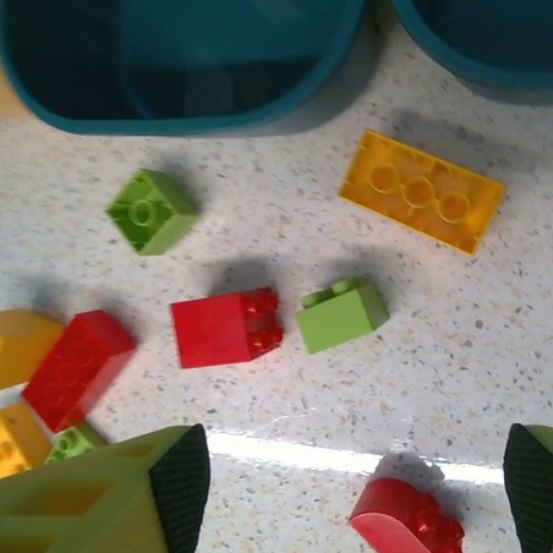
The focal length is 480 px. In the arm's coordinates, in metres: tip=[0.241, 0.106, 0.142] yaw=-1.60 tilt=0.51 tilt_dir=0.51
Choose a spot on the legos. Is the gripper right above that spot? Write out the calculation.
Legos: pixel (341, 316)
Going straight down, the gripper lands at: (434, 337)
Gap right in the picture ≈ -0.034 m
Gap up in the picture ≈ 0.012 m
Picture right, in the arm's axes = (cos(yaw), sin(yaw)) = (cos(-1.60), sin(-1.60)) = (-0.029, -1.000)
Picture up, in the arm's axes = (-sin(yaw), cos(yaw)) = (1.000, -0.029)
Move = gap right × picture right + gap up × picture up = -0.034 × (-0.029, -1.000) + 0.012 × (1.000, -0.029) = (0.013, 0.034) m
Goal = tip + move = (0.241, 0.106) + (0.013, 0.034) = (0.254, 0.140) m
Distance to move = √(0.013² + 0.034²) = 0.036 m
Lined up (within 0.02 m)? 0.036 ≥ 0.02, so no
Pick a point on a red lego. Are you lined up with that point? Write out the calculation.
Red lego: pixel (406, 524)
Going straight down, the gripper lands at: (434, 337)
Gap right in the picture ≈ -0.008 m
Gap up in the picture ≈ -0.075 m
Picture right, in the arm's axes = (cos(yaw), sin(yaw)) = (cos(-1.60), sin(-1.60)) = (-0.029, -1.000)
Picture up, in the arm's axes = (-sin(yaw), cos(yaw)) = (1.000, -0.029)
Move = gap right × picture right + gap up × picture up = -0.008 × (-0.029, -1.000) + (-0.075) × (1.000, -0.029) = (-0.075, 0.010) m
Goal = tip + move = (0.241, 0.106) + (-0.075, 0.010) = (0.166, 0.116) m
Distance to move = √((-0.075)² + 0.010²) = 0.076 m
Lined up (within 0.02 m)? 0.076 ≥ 0.02, so no
